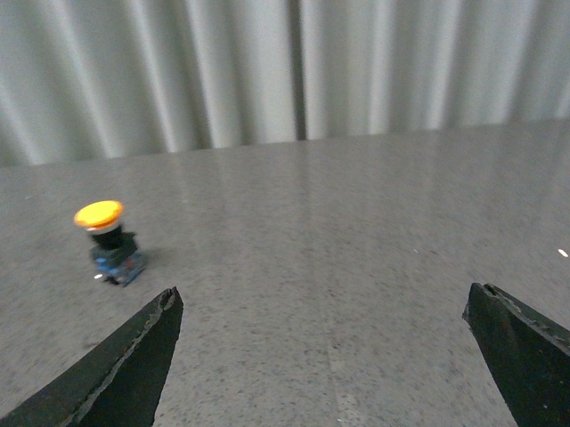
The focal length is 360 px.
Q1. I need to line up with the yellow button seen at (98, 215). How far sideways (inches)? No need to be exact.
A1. left: 7

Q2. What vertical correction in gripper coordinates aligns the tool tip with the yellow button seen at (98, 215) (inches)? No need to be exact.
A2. down: 3

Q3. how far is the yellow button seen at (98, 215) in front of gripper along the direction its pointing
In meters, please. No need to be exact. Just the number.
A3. 0.19

